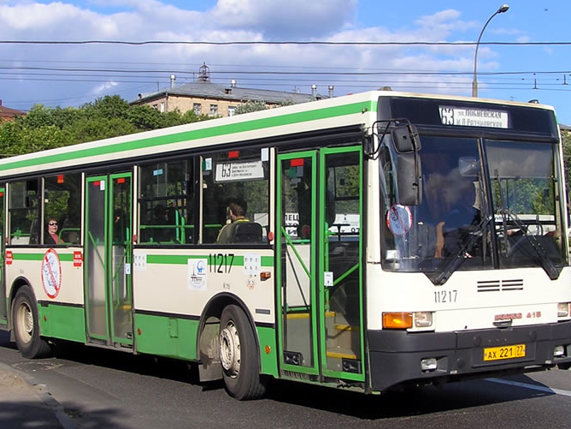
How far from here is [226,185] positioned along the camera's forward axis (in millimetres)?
10408

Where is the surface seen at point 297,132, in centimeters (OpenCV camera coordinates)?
(12, -84, 939)

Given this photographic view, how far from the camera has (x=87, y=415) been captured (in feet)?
32.1

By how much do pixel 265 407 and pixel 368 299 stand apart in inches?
91.7

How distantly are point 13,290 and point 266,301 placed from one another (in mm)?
7191

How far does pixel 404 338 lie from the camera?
8.03 metres

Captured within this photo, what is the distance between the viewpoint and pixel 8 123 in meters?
79.6

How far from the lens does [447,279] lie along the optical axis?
827 cm

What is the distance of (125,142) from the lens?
40.9 ft

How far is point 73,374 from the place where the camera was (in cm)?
1314

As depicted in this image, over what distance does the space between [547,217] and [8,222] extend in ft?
31.7

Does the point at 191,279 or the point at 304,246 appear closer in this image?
the point at 304,246

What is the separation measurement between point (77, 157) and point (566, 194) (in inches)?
286

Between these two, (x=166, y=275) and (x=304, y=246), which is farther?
(x=166, y=275)

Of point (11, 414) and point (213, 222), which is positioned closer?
point (11, 414)

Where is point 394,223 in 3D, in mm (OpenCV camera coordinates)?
(972, 76, 8178)

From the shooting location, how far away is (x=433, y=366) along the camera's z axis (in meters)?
8.17

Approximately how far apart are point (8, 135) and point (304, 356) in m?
69.1

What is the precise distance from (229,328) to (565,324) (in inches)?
143

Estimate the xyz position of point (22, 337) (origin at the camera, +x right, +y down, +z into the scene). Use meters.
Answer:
(-4.36, 2.04, 15.17)

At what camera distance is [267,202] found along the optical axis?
973cm
